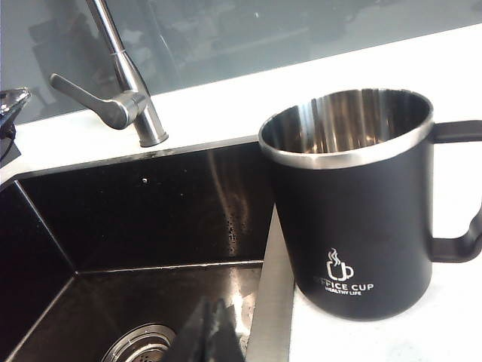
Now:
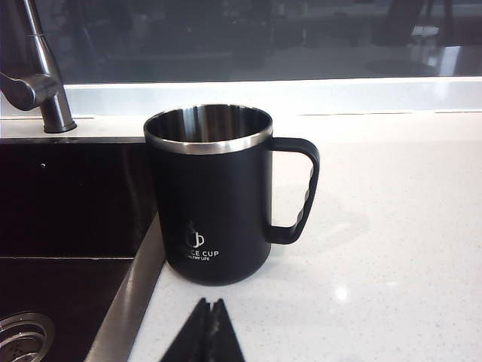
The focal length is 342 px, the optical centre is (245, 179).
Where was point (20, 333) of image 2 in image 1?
[148, 345]
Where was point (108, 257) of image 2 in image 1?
[215, 263]
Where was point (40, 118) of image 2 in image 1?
[134, 133]
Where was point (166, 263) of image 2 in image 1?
[298, 290]
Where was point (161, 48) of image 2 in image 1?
[238, 39]
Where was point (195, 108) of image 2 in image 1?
[313, 101]
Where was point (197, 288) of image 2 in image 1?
[344, 324]
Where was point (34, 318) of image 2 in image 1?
[157, 330]
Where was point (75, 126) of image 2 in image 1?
[167, 136]
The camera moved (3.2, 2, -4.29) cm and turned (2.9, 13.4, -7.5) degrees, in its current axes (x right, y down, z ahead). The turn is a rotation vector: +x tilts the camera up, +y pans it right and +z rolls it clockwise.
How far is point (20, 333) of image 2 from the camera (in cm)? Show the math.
In image 1: (148, 345)
Lens distortion: small
With the camera's turn undone = (148, 345) rotated by (-2.9, -13.4, 7.5) degrees = (23, 365)
Disparity in y = 365 - 333 = 32 px
Pixels from centre = 365 - 179 = 186 px
Depth = (focal length * move down - pixels from centre * move ahead) / disparity = (342 * 2 - 186 * (-4.29)) / 32 = (684 - (-797.94)) / 32 = 1481.94 / 32 = 46.3 cm
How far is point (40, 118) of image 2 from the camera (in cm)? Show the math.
In image 1: (134, 133)
Lens distortion: small
With the camera's turn undone = (134, 133) rotated by (-2.9, -13.4, 7.5) degrees = (45, 125)
Disparity in y = 125 - 118 = 7 px, too small to triangulate
Estimated depth: about 60.0 cm
